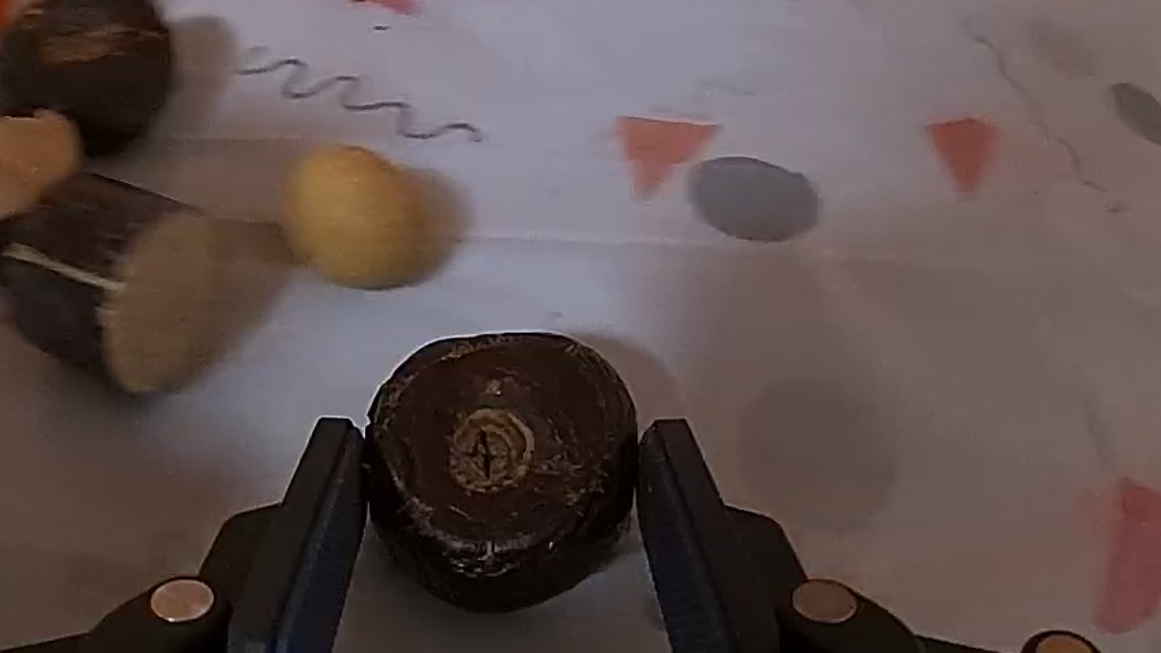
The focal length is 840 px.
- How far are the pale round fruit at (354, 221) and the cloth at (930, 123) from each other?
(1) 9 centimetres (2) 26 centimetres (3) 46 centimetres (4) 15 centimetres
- 4
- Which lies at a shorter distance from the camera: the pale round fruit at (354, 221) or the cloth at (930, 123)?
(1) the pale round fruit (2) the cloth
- 1
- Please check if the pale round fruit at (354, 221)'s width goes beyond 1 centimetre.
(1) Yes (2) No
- 1
